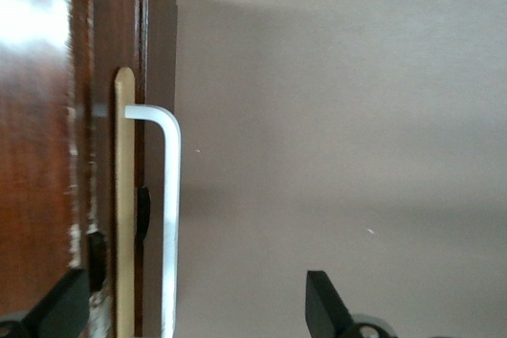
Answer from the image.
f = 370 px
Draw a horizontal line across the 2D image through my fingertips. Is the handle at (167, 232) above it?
yes
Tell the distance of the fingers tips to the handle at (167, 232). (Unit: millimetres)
63 millimeters
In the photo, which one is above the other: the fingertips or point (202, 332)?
the fingertips
